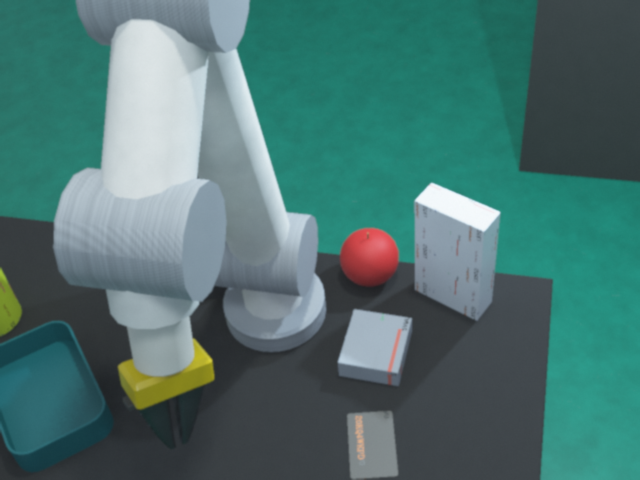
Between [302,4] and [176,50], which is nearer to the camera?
[176,50]

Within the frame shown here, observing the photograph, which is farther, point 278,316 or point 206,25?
point 278,316

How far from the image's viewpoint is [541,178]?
224.0cm

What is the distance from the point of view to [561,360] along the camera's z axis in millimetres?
1845

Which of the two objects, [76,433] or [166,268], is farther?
[76,433]

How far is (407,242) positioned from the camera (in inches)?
83.54

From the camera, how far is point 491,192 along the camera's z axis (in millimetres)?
2220

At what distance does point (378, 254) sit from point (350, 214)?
109.0cm

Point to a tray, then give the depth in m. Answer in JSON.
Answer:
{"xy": [49, 398], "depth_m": 1.082}

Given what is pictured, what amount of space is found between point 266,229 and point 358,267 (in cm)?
20.3

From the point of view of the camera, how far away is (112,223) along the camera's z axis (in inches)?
26.65

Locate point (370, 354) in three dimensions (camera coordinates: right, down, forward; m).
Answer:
(0.062, 0.141, 1.056)

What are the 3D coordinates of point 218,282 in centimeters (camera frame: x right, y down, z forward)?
(-12.4, 5.2, 105.1)

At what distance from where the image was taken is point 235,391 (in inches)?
42.11

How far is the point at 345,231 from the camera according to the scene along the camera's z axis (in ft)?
7.11

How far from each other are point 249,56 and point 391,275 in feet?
5.72

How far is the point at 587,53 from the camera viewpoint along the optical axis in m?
1.97

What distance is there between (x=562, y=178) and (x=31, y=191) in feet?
4.70
